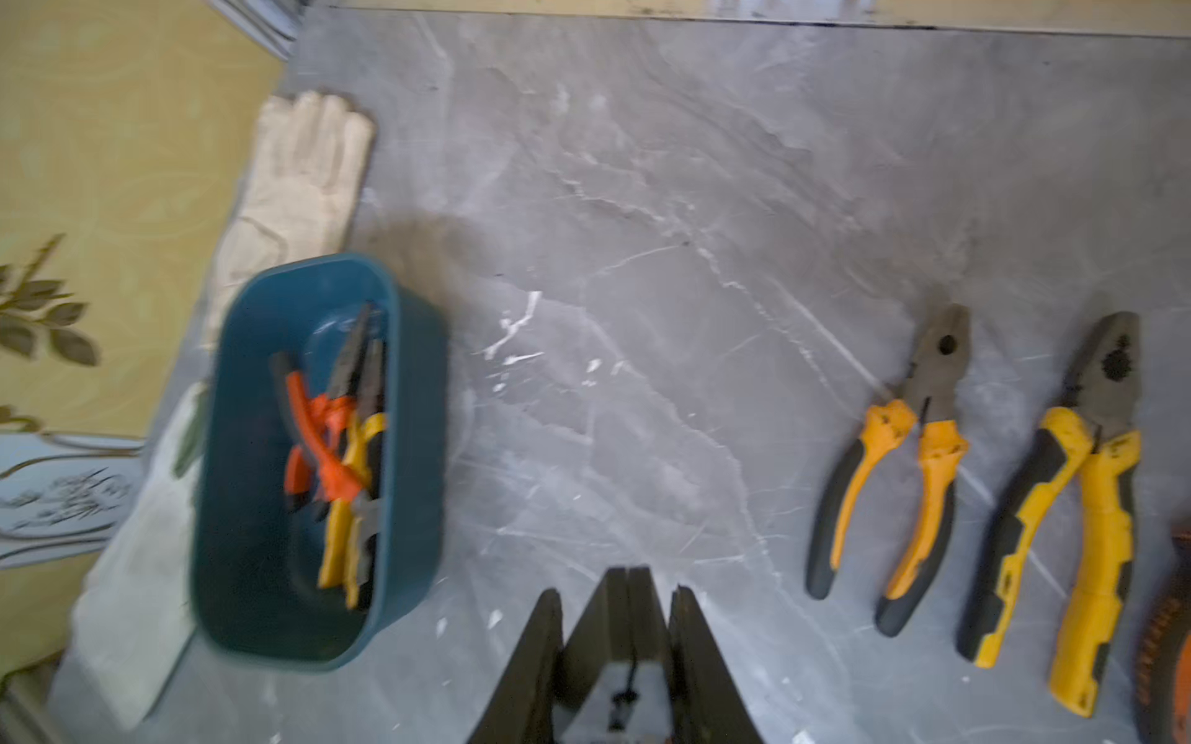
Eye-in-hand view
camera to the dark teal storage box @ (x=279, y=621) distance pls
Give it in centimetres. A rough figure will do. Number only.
29
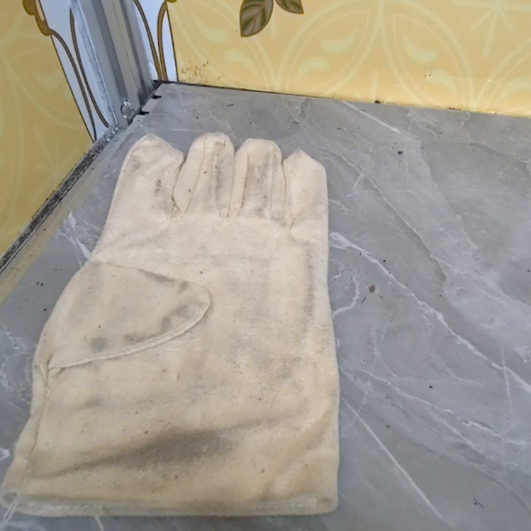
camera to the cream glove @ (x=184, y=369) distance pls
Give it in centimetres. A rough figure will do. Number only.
22
